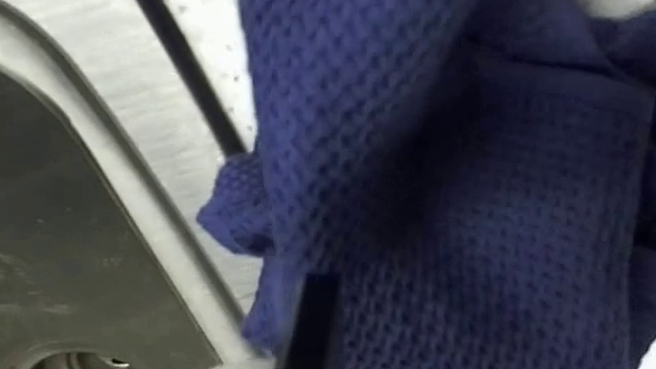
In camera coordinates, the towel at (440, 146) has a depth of 23.1 centimetres.
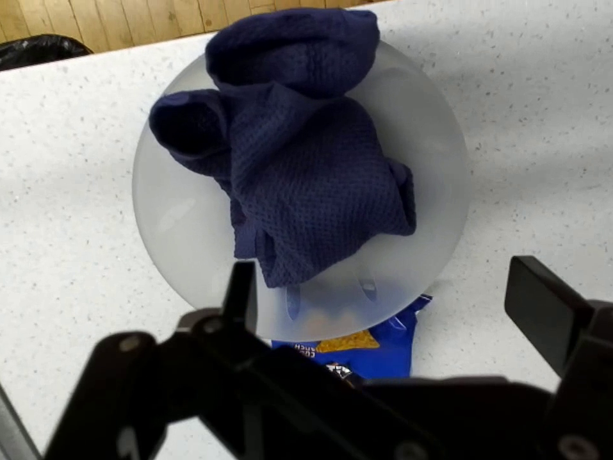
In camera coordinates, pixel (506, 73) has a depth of 33.7 centimetres.
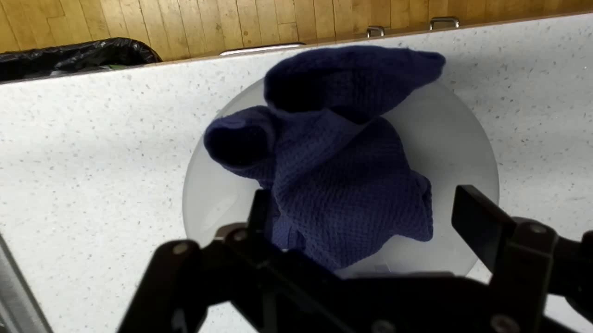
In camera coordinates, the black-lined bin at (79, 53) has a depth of 63.9 centimetres.
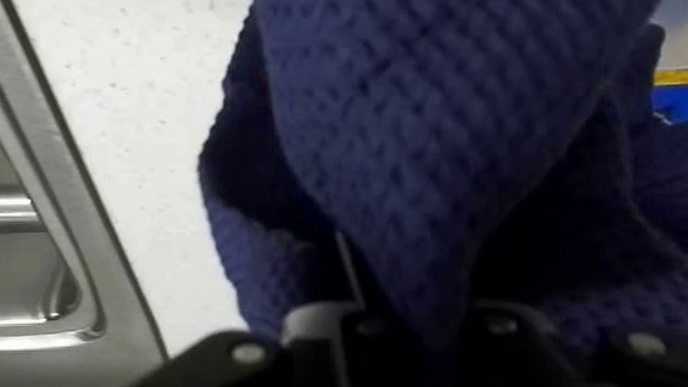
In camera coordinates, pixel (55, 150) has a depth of 53.6 centimetres.
